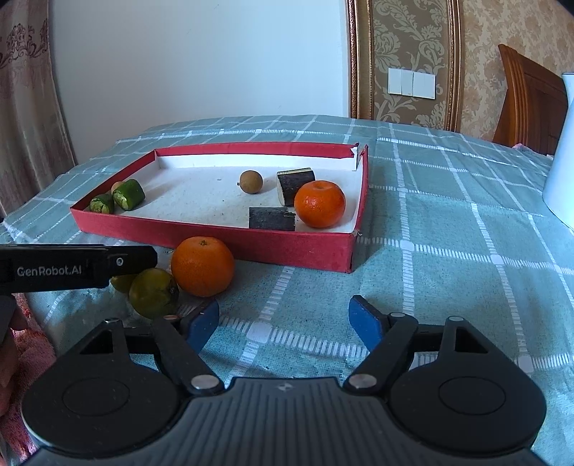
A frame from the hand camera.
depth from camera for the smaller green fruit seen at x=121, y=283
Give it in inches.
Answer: 6.5 inches
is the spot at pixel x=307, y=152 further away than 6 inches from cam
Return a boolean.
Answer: True
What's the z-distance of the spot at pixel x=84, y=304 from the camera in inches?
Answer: 6.7 inches
